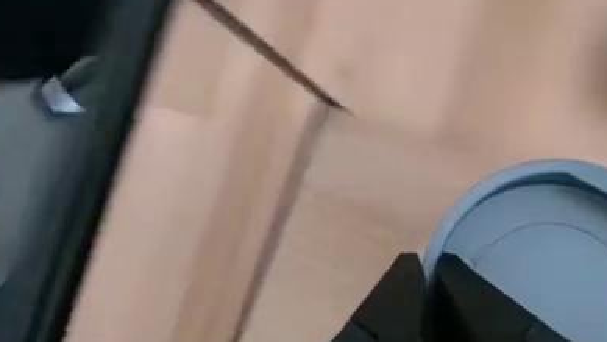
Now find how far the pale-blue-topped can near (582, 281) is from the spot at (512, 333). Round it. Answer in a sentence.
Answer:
That's roughly 4 cm.
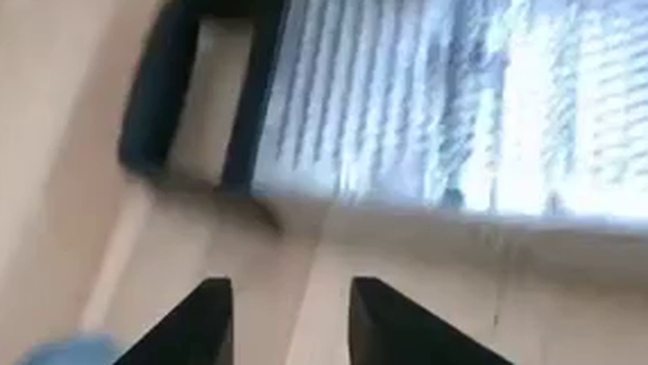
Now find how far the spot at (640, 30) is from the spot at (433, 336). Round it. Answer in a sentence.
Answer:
That's roughly 20 cm.
